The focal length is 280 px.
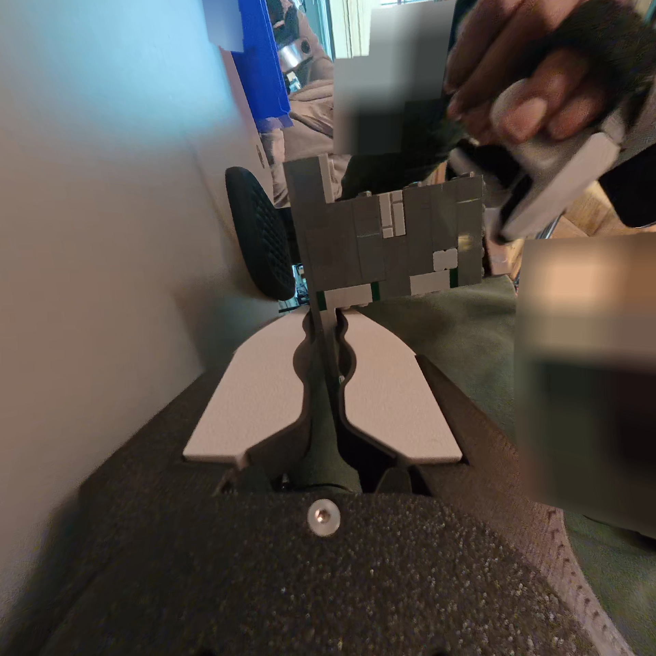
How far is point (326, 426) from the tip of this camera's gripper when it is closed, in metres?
0.114

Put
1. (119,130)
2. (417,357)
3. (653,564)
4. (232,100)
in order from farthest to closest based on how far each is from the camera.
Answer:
1. (232,100)
2. (653,564)
3. (119,130)
4. (417,357)

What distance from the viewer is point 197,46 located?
25.4 cm

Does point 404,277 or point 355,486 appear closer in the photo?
point 404,277

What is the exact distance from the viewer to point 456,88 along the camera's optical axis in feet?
0.521

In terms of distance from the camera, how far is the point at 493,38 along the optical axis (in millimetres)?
137

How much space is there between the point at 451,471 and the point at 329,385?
70 millimetres

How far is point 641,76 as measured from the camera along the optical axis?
0.113 meters

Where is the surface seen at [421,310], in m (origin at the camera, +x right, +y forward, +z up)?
(0.101, 0.296, 0.019)

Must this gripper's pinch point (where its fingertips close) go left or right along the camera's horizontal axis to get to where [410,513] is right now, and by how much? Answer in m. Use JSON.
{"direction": "right", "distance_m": 0.016}

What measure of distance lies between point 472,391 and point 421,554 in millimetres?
220

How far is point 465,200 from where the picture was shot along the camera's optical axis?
0.339 ft

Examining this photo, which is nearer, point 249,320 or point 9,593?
point 9,593

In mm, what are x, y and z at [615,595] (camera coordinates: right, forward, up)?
(169, 162, -158)

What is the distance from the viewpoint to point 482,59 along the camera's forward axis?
141 millimetres

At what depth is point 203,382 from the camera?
0.268ft

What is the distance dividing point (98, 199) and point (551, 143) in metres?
0.191

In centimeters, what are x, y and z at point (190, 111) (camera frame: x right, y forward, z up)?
(-10.1, 20.1, 15.8)

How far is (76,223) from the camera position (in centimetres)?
8.6

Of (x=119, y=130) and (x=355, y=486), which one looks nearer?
(x=119, y=130)

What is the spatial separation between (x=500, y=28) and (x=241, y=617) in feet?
0.755

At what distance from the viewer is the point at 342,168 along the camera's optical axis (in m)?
0.846

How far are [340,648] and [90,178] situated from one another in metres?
0.139

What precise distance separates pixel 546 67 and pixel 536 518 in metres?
0.172

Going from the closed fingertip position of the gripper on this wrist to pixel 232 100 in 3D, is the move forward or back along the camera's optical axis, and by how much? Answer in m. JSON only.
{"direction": "forward", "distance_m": 0.209}

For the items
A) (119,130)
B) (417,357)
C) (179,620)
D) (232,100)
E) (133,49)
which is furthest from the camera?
(232,100)

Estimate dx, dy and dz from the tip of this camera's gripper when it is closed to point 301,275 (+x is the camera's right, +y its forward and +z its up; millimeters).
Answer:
(-68, 591, 132)
